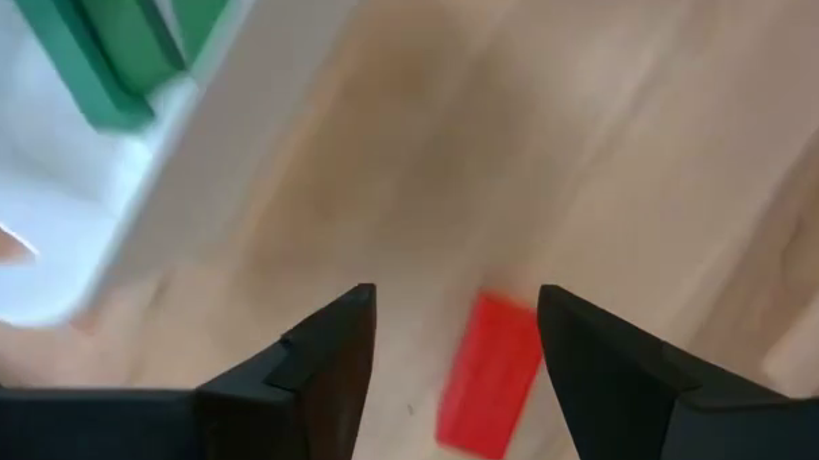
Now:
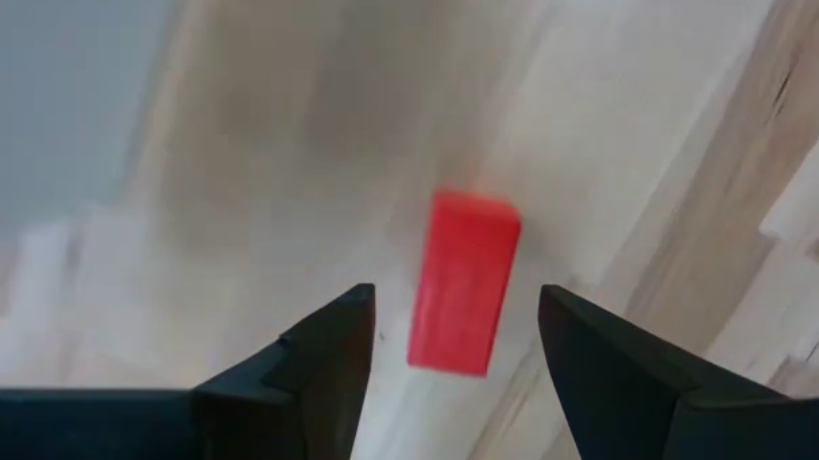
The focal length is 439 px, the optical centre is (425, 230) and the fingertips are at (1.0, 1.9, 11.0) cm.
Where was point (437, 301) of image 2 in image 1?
[467, 387]
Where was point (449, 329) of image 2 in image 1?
[476, 414]
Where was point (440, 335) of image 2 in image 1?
[467, 418]
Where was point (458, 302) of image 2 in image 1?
[491, 393]
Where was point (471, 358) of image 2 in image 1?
[492, 443]
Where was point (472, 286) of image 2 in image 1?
[506, 381]
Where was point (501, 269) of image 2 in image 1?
[528, 367]
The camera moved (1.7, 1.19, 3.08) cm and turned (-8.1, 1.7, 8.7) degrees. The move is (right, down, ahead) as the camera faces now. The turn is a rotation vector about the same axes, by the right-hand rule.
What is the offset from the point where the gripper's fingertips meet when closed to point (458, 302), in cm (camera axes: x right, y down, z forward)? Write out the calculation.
Match in image 1: (491, 393)
Lens distortion: small
Without the rotation = (491, 393) rotated by (8.1, -1.7, -8.7) degrees = (494, 315)
Shift in x = 494 - 458 = 36 px
Pixels from centre = 494 - 425 = 69 px
Depth = (focal length * move right - pixels from centre * move ahead) / shift = (439 * 1.7 - 69 * 3.08) / 36 = (746.3 - 212.52) / 36 = 533.78 / 36 = 14.8 cm
Right of the camera = (x - centre x) * depth / focal length = (458 - 425) * 14.8 / 439 = 1.1 cm
Down from the camera = (y - centre y) * depth / focal length = (302 - 230) * 14.8 / 439 = 2.4 cm
Offset = (right, down, depth) - fingertips = (1.1, 2.4, 14.8) - (1.0, 1.9, 11.0) = (0.1, 0.5, 3.8) cm
Between the fingers? no
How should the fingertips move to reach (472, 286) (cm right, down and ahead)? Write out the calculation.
Match in image 1: (506, 381)
Lens distortion: small
Without the rotation = (506, 381) rotated by (8.1, -1.7, -8.7) degrees = (506, 302)
Shift in x = 506 - 472 = 34 px
Pixels from centre = 506 - 425 = 81 px
Depth = (focal length * move right - pixels from centre * move ahead) / shift = (439 * 1.7 - 81 * 3.08) / 34 = (746.3 - 249.48) / 34 = 496.82 / 34 = 14.6 cm
Right of the camera = (x - centre x) * depth / focal length = (472 - 425) * 14.6 / 439 = 1.6 cm
Down from the camera = (y - centre y) * depth / focal length = (286 - 230) * 14.6 / 439 = 1.9 cm
Offset = (right, down, depth) - fingertips = (1.6, 1.9, 14.6) - (1.0, 1.9, 11.0) = (0.6, 0.0, 3.6) cm
Between the fingers? no
